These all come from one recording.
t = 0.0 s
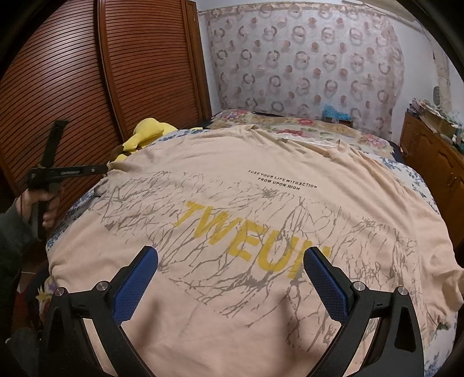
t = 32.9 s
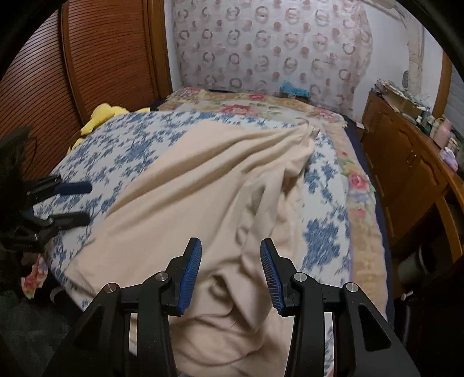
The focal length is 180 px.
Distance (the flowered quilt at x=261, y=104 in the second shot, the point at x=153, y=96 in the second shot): 909 millimeters
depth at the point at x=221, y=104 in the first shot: 2095 millimeters
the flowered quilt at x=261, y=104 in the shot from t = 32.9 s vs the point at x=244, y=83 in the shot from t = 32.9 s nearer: the flowered quilt at x=261, y=104 in the shot from t = 32.9 s
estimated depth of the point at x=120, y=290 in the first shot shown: 63 millimeters
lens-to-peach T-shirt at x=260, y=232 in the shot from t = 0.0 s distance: 223 millimeters
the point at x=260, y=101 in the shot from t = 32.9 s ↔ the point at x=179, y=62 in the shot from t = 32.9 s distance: 1298 millimeters
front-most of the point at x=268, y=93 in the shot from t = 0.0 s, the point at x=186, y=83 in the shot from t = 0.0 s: the point at x=186, y=83 in the shot from t = 0.0 s
